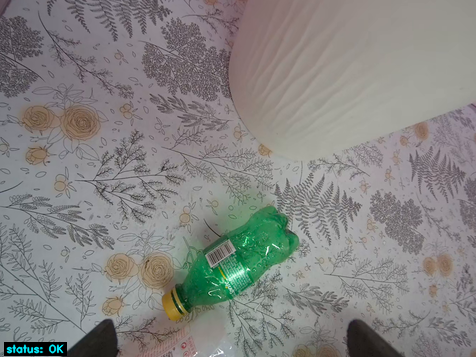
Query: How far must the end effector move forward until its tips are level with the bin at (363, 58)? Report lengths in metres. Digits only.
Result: 0.125
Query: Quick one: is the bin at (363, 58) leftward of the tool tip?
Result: No
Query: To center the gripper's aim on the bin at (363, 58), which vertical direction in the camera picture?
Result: up
